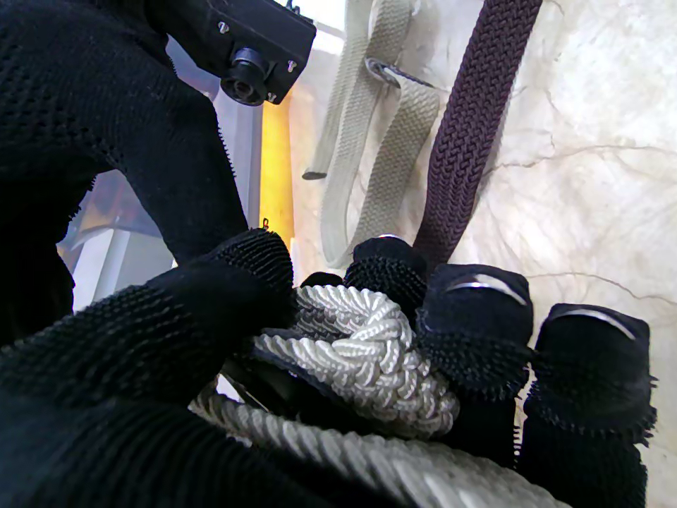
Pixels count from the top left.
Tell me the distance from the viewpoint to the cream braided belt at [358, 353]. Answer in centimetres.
7.5 cm
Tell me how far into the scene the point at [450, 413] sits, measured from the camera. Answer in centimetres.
7.8 cm
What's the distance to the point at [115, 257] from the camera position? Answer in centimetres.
49.7 cm
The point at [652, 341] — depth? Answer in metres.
0.131 m
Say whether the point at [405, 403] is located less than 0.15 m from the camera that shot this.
yes
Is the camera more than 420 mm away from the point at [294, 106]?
yes
